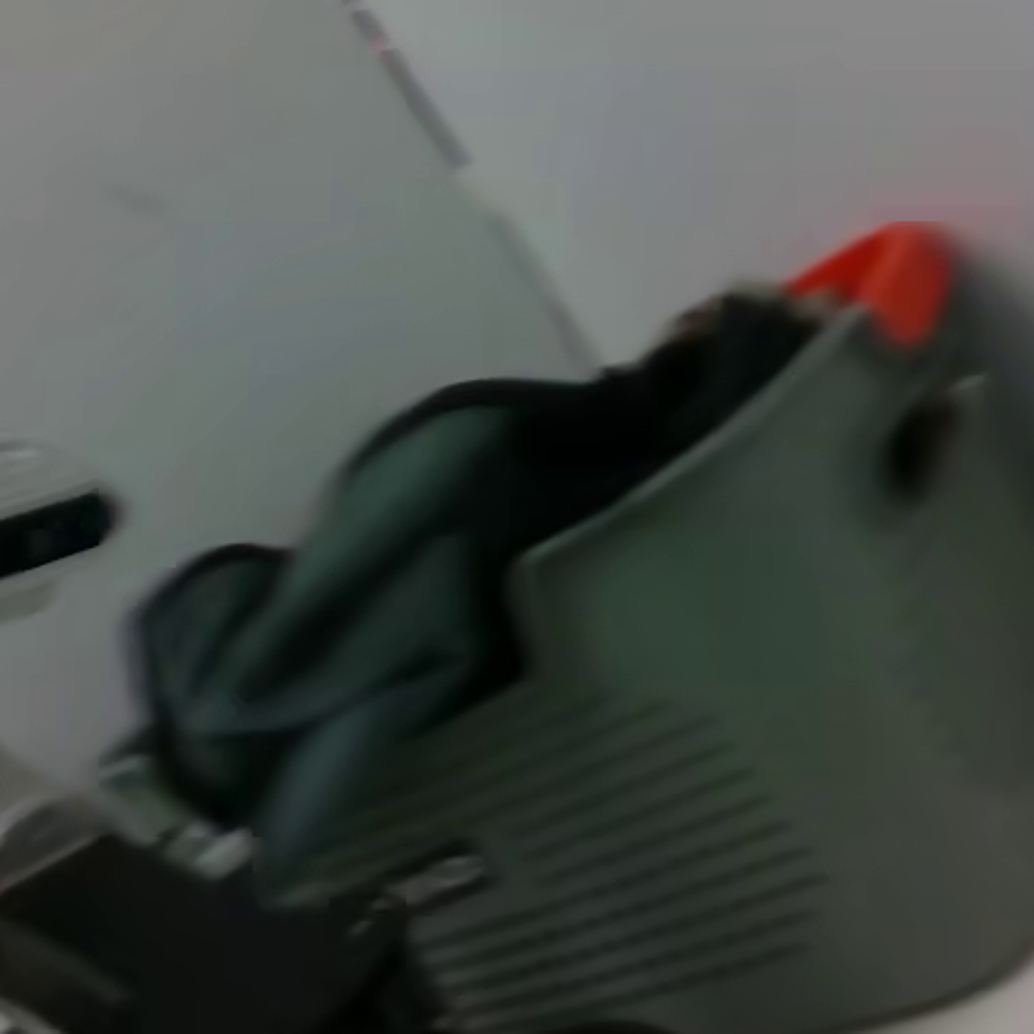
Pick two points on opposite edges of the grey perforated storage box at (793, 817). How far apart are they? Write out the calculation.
Physical size ≈ 19.2 cm
Edge pixels: (570, 531), (937, 1001)
Size in the image = √((937 - 570)² + (1001 - 531)²) = 596 px
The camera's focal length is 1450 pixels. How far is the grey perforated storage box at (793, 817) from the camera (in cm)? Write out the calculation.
Depth = focal length × physical size / size in the image = 1450 × 19.2 / 596 = 46.7 cm
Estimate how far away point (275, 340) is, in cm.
77.9
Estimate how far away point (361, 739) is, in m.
0.459
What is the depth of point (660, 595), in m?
0.437
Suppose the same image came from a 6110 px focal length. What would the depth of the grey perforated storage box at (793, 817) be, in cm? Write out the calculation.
Depth = focal length × physical size / size in the image = 6110 × 19.2 / 596 = 196.8 cm
